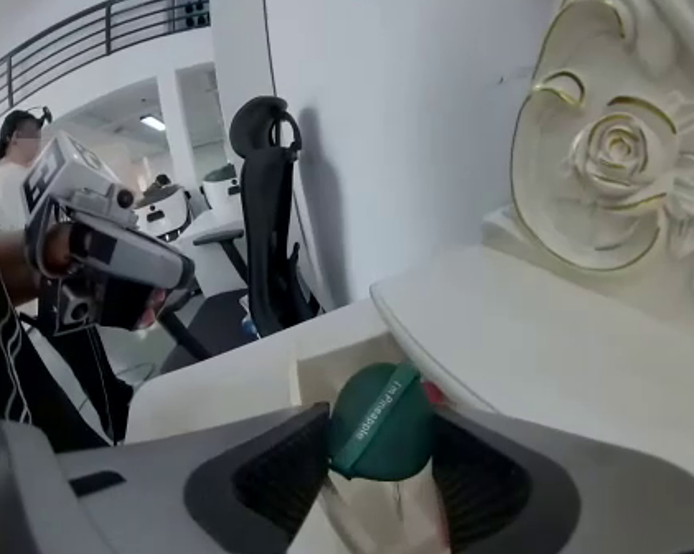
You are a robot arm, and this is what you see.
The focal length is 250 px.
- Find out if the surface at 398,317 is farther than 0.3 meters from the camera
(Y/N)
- N
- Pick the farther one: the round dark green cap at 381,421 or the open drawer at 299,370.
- The open drawer
